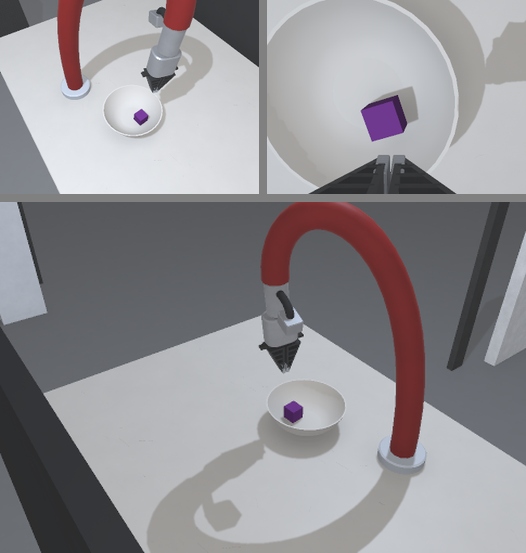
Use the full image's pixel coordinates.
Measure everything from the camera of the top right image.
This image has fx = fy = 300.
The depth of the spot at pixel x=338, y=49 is 271 millimeters.
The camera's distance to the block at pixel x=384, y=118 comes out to 248 millimeters.
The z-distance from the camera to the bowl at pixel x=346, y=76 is 279 millimeters.
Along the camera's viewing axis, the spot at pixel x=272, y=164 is 313 millimeters out.
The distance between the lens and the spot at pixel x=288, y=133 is 265 millimeters.
